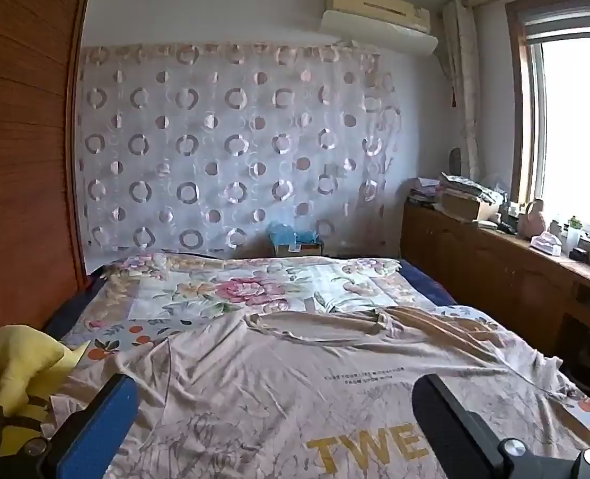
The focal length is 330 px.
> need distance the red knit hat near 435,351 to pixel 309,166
no red knit hat in view
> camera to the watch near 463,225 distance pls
watch not found
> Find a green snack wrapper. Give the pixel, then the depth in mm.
no green snack wrapper in this image
> Where in the image do you see a beige T-shirt, and how far from the camera (in mm)?
282,440, 244 millimetres
> Could you estimate how far pixel 27,410 is from the camera?
roughly 291 millimetres
> At which pixel can you see the bed, and how far away, in mm?
229,286, 1208 millimetres
